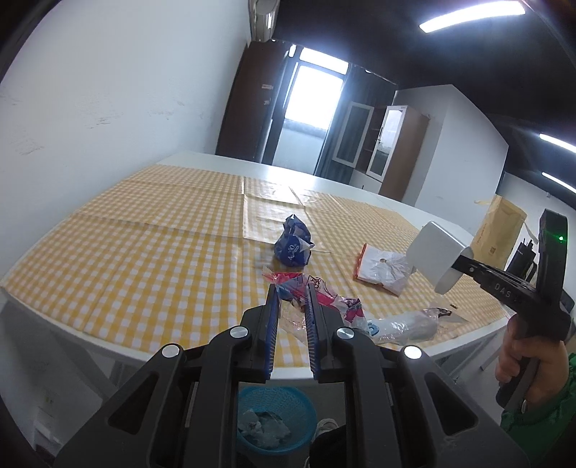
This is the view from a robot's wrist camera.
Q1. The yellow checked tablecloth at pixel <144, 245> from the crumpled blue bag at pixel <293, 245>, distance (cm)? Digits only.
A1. 25.5

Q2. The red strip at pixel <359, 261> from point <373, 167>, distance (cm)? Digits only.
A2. 272.5

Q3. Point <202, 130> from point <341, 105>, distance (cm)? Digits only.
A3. 248.5

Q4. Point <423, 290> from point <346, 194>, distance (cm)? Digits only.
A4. 73.2

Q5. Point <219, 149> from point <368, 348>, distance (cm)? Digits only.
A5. 261.7

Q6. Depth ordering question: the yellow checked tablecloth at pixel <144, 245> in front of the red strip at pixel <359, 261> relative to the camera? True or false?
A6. True.

